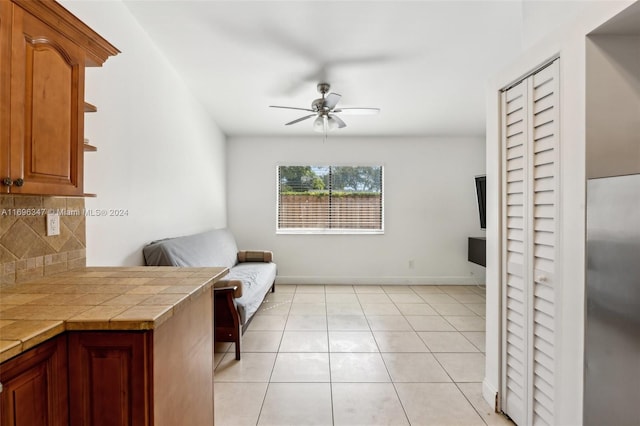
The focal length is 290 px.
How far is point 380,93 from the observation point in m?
3.09

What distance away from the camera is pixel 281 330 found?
9.35ft

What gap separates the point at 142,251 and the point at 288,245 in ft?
8.72

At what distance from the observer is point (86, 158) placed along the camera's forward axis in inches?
62.0

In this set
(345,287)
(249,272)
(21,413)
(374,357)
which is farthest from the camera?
(345,287)

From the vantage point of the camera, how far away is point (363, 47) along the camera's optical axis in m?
2.27

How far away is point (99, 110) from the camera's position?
167cm

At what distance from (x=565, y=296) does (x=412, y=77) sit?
7.38 feet

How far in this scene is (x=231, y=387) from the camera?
194 centimetres

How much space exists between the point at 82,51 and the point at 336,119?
6.87 feet

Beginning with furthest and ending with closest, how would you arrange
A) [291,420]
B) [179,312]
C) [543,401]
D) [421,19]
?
[421,19], [291,420], [543,401], [179,312]

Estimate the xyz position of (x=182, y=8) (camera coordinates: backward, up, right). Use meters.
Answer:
(-1.86, 1.32, -0.89)

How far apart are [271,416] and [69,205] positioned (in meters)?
1.58

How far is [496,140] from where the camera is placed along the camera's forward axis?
167cm

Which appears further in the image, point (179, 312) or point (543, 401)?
point (543, 401)

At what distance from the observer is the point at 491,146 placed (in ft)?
5.66

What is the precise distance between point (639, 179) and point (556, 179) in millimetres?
379

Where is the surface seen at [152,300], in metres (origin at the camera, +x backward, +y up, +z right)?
(-1.00, -0.30, -0.58)

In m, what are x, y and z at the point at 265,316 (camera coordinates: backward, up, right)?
(-3.23, -1.16, -0.61)

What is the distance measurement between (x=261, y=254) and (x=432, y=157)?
3.12m

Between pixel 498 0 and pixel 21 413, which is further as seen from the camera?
pixel 498 0

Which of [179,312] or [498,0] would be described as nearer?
[179,312]

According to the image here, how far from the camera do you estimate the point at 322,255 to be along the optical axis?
4.68m
